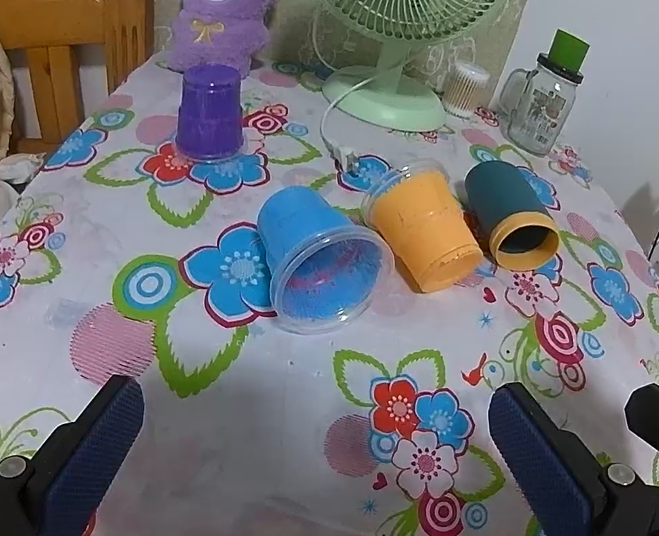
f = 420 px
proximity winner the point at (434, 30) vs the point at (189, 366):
the point at (189, 366)
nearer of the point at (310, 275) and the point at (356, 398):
the point at (356, 398)
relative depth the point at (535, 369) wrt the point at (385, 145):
-179 millimeters
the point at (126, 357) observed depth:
225 millimeters
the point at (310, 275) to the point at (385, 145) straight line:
233 millimeters
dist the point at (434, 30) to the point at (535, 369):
350 millimeters
